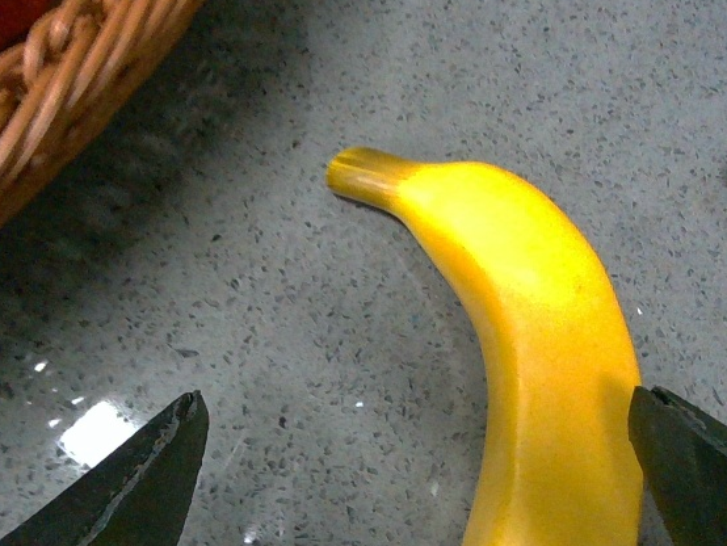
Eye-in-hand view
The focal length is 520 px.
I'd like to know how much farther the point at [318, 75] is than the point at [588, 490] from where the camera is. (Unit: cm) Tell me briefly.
Roughly 7.1 cm.
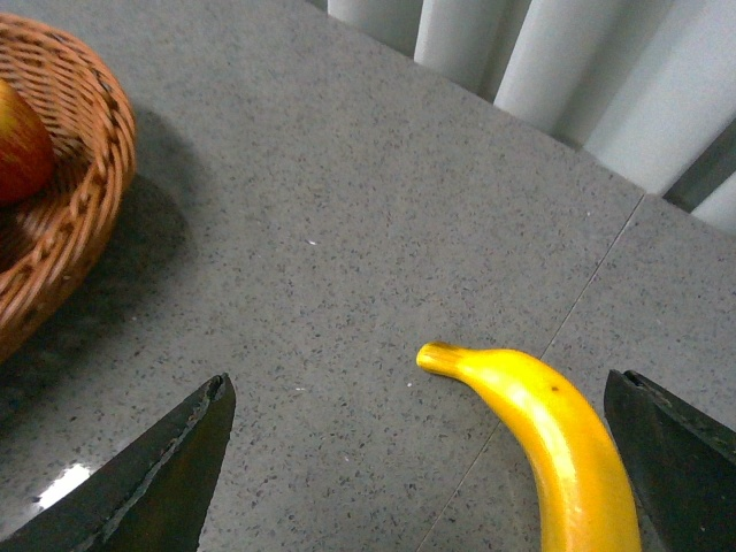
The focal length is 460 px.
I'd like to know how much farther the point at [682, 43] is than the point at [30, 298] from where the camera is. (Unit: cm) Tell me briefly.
Roughly 9.3 cm.
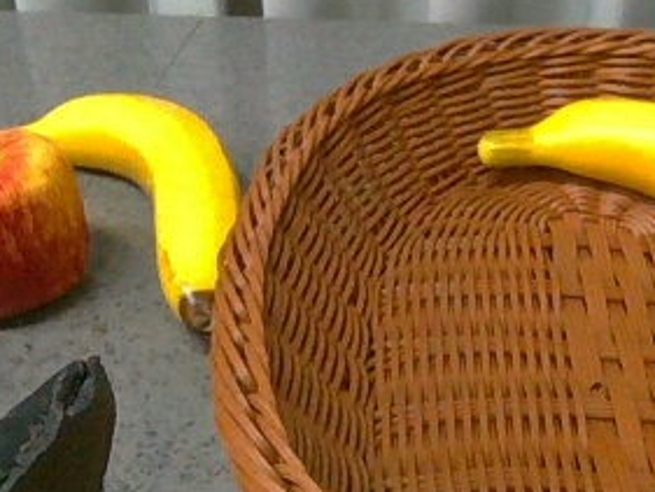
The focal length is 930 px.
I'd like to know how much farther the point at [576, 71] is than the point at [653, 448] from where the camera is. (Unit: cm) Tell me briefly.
Roughly 12.4 cm.
